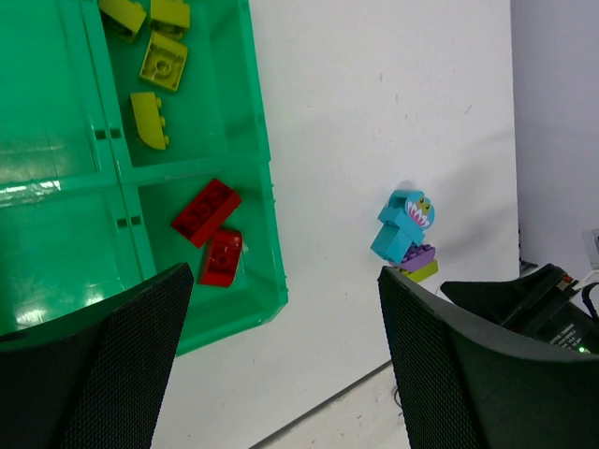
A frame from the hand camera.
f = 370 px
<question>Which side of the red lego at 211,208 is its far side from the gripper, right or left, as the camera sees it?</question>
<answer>left</answer>
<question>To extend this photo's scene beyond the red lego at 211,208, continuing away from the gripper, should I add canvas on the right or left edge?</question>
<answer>left</answer>
